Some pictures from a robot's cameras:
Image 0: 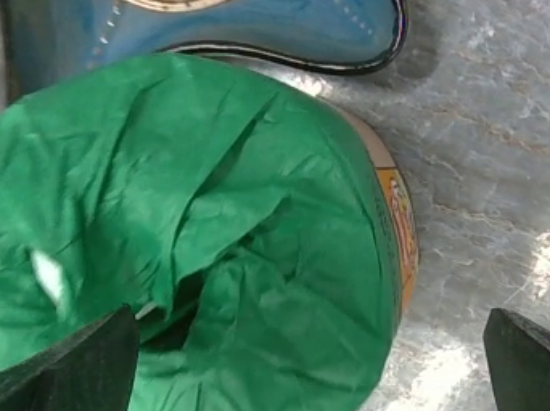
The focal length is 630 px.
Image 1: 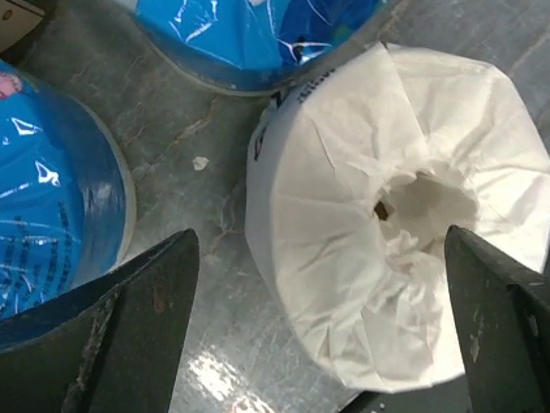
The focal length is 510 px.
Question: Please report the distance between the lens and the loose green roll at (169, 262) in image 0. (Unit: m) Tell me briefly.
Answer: Depth: 0.138 metres.

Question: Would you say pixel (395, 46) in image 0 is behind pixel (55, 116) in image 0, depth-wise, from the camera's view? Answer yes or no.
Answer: Yes

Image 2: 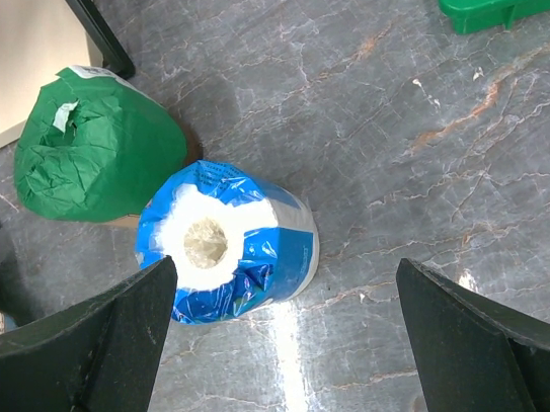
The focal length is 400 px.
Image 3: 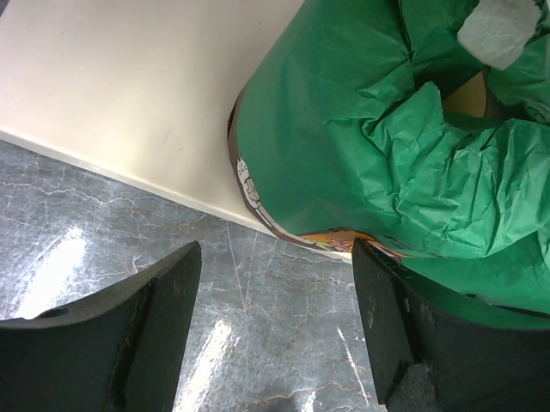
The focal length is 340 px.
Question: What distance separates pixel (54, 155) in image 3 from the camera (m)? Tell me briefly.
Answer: Its depth is about 0.167 metres.

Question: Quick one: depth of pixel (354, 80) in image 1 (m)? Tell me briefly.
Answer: Estimated at 0.152 metres.

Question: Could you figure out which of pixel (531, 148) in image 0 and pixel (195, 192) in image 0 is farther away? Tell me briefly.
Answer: pixel (531, 148) in image 0

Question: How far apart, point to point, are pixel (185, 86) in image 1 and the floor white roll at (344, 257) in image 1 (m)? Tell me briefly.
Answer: I'd say 0.140 metres.

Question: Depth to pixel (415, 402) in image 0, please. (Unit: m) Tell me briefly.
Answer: 0.253 metres.

